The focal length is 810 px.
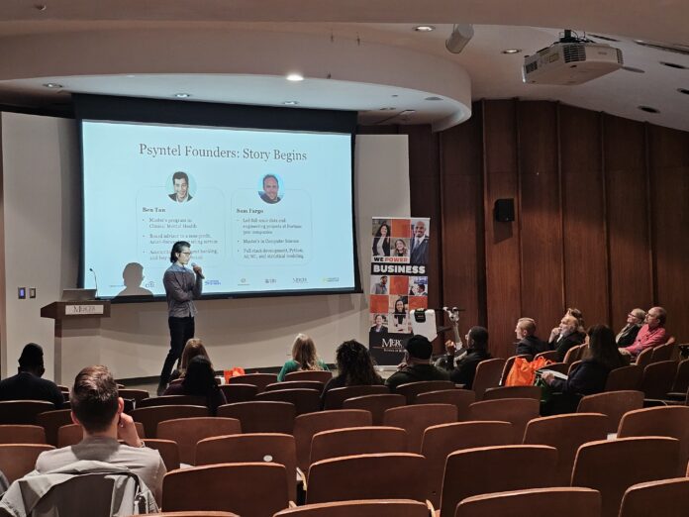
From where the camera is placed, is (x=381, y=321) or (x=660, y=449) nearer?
(x=660, y=449)

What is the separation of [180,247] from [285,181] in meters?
1.91

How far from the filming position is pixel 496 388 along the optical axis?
5.28m

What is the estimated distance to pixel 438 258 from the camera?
40.7ft

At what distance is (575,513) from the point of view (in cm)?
240

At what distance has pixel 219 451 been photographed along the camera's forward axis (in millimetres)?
3482

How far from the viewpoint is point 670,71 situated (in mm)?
9469

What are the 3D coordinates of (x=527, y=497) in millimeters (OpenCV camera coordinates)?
(529, 693, 2348)

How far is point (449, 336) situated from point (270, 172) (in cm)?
400

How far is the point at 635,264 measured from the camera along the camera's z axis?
12.5 m

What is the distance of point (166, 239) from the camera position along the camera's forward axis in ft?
32.6

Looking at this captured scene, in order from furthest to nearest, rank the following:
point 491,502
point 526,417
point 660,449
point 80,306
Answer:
point 80,306 > point 526,417 > point 660,449 > point 491,502

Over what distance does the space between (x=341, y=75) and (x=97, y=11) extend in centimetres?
417

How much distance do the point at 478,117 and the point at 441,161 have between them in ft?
3.04

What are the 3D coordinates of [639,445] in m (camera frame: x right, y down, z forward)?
(1.12, 0.71, 3.08)

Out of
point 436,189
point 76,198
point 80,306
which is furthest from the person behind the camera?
point 436,189

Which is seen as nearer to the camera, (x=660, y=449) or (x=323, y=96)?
(x=660, y=449)

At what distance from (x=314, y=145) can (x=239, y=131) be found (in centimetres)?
105

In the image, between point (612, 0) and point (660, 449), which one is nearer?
point (660, 449)

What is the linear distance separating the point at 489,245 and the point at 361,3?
24.5ft

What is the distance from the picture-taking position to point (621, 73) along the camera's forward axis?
33.4 ft

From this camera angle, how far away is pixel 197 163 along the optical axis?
1012 cm

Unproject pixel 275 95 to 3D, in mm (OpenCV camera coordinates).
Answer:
(-840, -1987, 9891)
